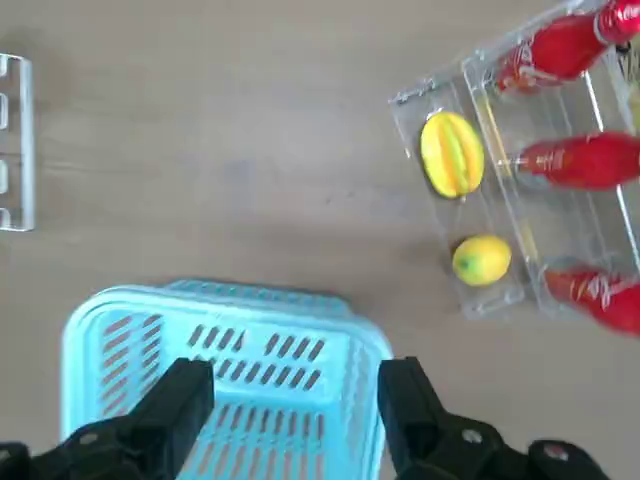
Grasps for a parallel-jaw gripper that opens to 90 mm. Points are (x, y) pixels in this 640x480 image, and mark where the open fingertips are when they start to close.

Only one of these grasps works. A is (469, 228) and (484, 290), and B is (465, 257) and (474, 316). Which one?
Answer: A

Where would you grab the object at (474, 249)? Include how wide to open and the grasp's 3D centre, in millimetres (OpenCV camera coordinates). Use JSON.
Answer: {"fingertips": [[461, 288], [497, 228]], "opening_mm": 88, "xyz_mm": [199, 18, 492]}

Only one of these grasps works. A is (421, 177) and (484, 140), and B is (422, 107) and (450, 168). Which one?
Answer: A

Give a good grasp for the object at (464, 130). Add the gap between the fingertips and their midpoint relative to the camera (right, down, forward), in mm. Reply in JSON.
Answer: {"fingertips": [[416, 168], [485, 140]], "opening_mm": 90, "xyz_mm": [157, -110, 475]}

